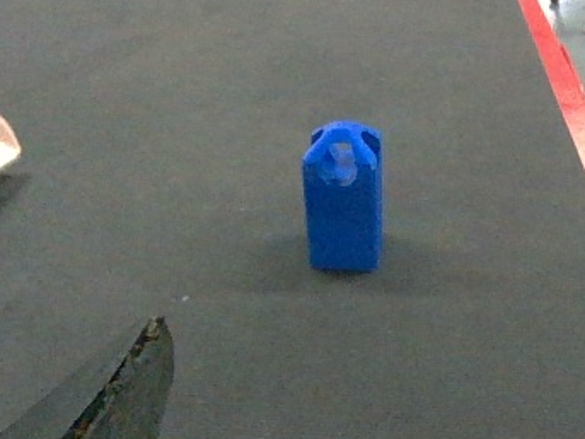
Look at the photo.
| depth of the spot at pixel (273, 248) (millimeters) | 487 |
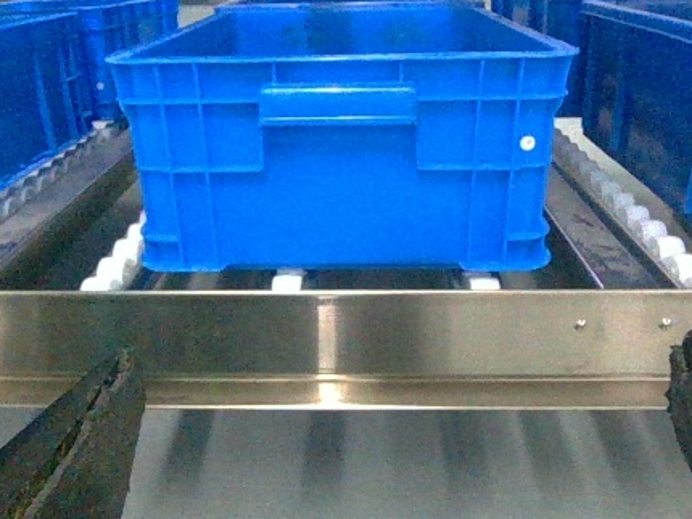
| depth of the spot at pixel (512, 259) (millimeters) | 487 |
